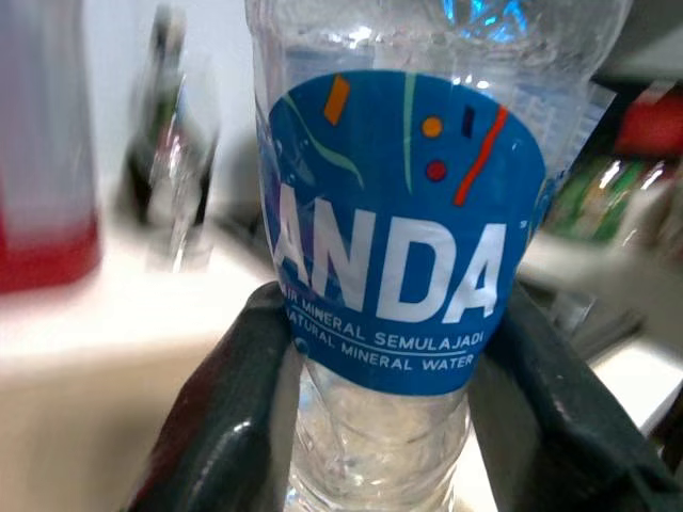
How far away does the point at 343,347 sit from the point where this was shot? A rough figure will do.
3 inches
What's the camera depth reading for the point at 482,446? A rough figure will do.
3 inches
the point at 160,96 vs the point at 396,325, which is further away
the point at 160,96
Any idea how far the point at 365,302 is from the point at 146,81? A rough figure will do.
22 inches
how far is it the point at 315,195 to the point at 396,325
A rough figure will do.
1 inch
Which one is farther, camera-wise: the point at 146,81 or the point at 315,195?
the point at 146,81
dist the point at 343,347 to the point at 160,96? A rough figure will do.
19 inches
